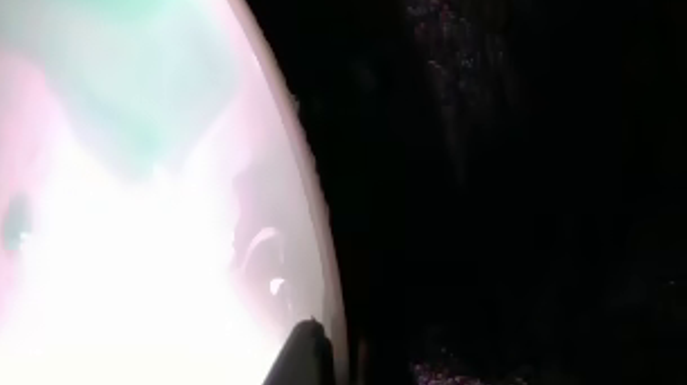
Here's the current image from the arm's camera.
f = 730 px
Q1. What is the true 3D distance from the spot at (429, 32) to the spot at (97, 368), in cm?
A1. Approximately 7.4 centimeters

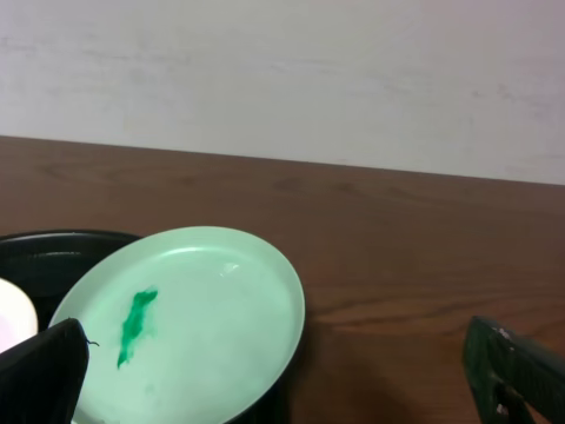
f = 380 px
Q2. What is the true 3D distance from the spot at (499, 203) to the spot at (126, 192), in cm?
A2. Approximately 51.2 centimeters

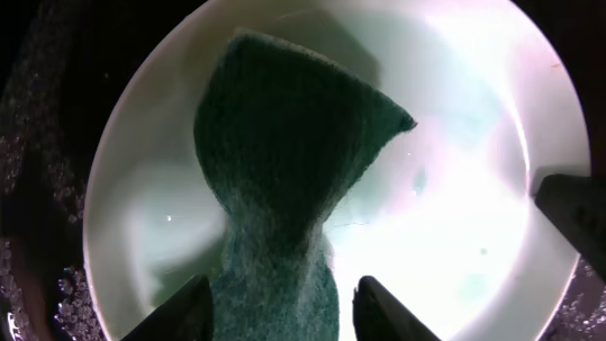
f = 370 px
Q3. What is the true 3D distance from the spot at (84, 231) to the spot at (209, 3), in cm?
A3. Approximately 8.2 centimeters

